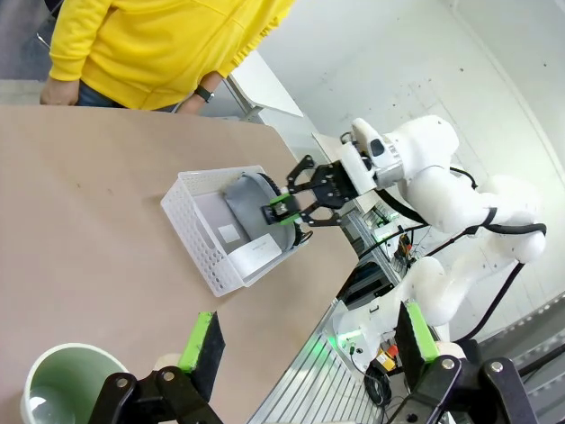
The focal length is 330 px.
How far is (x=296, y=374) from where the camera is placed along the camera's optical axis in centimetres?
76.4

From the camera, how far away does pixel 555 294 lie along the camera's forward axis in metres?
2.670

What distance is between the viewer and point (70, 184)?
0.410 meters

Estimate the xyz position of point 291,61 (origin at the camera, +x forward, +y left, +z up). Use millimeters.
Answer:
(2906, -89, 1444)

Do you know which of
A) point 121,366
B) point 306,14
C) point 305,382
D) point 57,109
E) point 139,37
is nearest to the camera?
point 121,366

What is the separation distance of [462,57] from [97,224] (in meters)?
3.573

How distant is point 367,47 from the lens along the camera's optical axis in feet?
10.427

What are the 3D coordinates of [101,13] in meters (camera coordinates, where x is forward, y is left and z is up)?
(0.468, 0.344, 0.376)

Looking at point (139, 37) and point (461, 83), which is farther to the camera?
point (461, 83)

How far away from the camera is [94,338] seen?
1.078 feet

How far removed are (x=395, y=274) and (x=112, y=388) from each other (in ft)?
6.657

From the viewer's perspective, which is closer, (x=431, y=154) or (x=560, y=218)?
(x=431, y=154)

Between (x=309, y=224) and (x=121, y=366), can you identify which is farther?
(x=309, y=224)

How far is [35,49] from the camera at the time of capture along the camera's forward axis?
4.967 ft

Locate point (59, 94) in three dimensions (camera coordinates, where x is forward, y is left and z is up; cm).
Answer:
(53.8, 46.6, 24.6)

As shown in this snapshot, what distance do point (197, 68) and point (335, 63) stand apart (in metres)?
2.976

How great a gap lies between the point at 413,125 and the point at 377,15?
298.3cm

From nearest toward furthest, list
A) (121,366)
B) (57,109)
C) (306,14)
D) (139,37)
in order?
(121,366) < (57,109) < (139,37) < (306,14)

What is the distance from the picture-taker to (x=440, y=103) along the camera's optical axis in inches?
117.67

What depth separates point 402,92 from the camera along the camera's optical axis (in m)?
3.139

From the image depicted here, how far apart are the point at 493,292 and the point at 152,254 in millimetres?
3601

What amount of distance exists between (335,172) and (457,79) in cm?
317.9

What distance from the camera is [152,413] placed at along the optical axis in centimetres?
8.6
